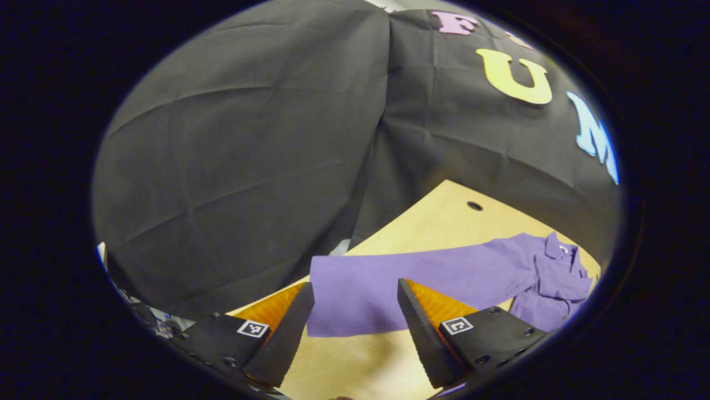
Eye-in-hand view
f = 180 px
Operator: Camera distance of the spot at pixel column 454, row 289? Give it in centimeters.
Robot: approximately 21.0 centimeters
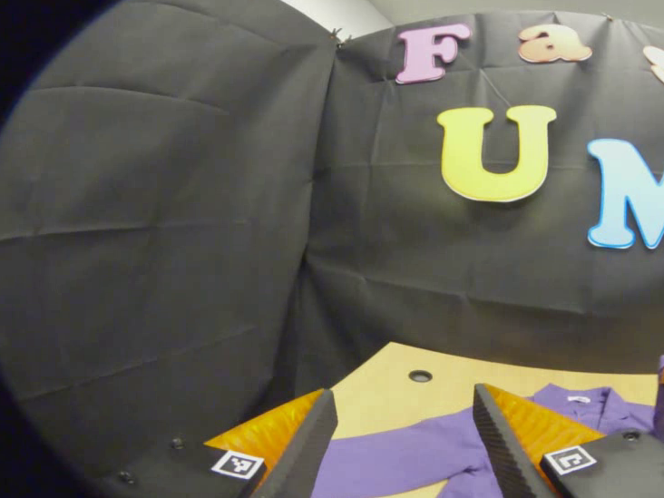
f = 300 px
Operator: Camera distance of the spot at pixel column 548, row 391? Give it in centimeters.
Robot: approximately 41.9 centimeters
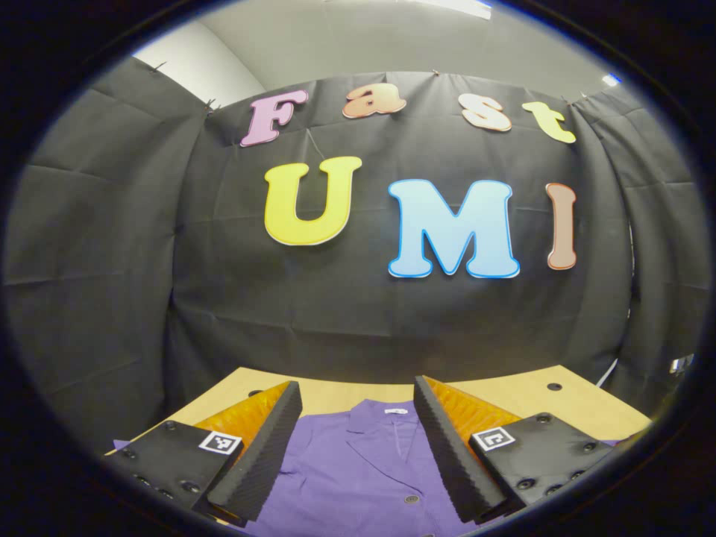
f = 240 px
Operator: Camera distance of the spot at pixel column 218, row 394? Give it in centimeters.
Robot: approximately 52.6 centimeters
